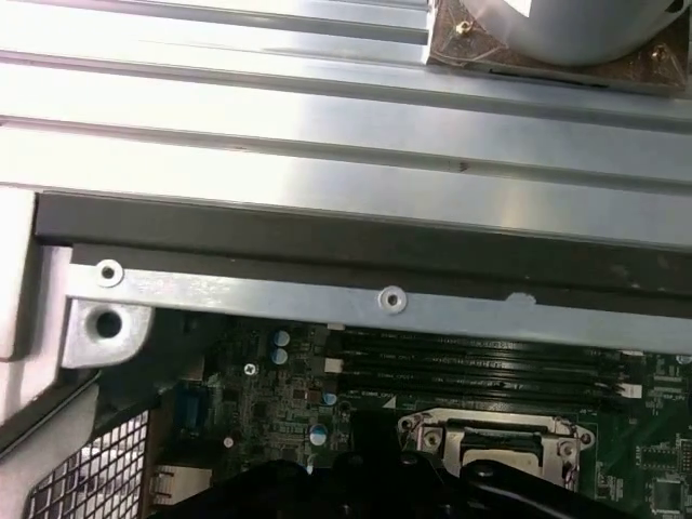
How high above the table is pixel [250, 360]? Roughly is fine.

It's 2 centimeters up.

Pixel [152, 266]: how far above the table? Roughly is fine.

It's 17 centimeters up.

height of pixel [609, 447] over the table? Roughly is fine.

It's 2 centimeters up.

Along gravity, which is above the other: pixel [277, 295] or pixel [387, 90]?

Pixel [277, 295] is higher.

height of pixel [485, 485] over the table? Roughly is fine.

It's 14 centimeters up.

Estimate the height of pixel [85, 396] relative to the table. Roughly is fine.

Its height is 15 centimeters.

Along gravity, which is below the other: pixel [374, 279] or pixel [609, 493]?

Pixel [609, 493] is lower.

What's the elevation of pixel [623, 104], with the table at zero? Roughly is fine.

Its height is 0 centimeters.

